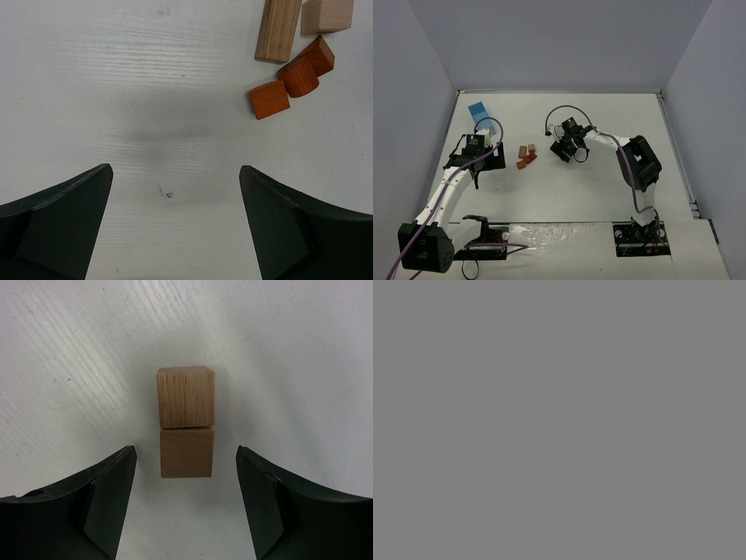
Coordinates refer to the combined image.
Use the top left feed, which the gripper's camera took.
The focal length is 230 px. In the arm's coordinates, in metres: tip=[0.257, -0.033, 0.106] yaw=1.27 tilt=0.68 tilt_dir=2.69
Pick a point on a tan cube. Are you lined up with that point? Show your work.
Tan cube: at (326, 14)
Going straight down, the gripper lands at: (168, 141)
Error right in the picture ≈ 0.138 m
Error up in the picture ≈ 0.117 m
Picture right, in the arm's axes = (cos(yaw), sin(yaw)) = (cos(1.27), sin(1.27)) = (0.296, 0.955)
Picture up, in the arm's axes = (-sin(yaw), cos(yaw)) = (-0.955, 0.296)
Move = error right * picture right + error up * picture up = 0.138 * (0.296, 0.955) + 0.117 * (-0.955, 0.296) = (-0.071, 0.166) m
Goal = tip + move = (0.257, -0.033) + (-0.071, 0.166) = (0.186, 0.133) m
Length of the move = sqrt((-0.071)^2 + 0.166^2) = 0.181 m
Lined up (within 0.02 m)? 0.181 >= 0.02, so no
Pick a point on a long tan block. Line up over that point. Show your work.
Long tan block: at (278, 28)
Going straight down, the gripper lands at: (168, 141)
Error right in the picture ≈ 0.103 m
Error up in the picture ≈ 0.109 m
Picture right, in the arm's axes = (cos(yaw), sin(yaw)) = (cos(1.27), sin(1.27)) = (0.296, 0.955)
Picture up, in the arm's axes = (-sin(yaw), cos(yaw)) = (-0.955, 0.296)
Move = error right * picture right + error up * picture up = 0.103 * (0.296, 0.955) + 0.109 * (-0.955, 0.296) = (-0.074, 0.131) m
Goal = tip + move = (0.257, -0.033) + (-0.074, 0.131) = (0.183, 0.098) m
Length of the move = sqrt((-0.074)^2 + 0.131^2) = 0.150 m
Lined up already (within 0.02 m)? 0.150 >= 0.02, so no
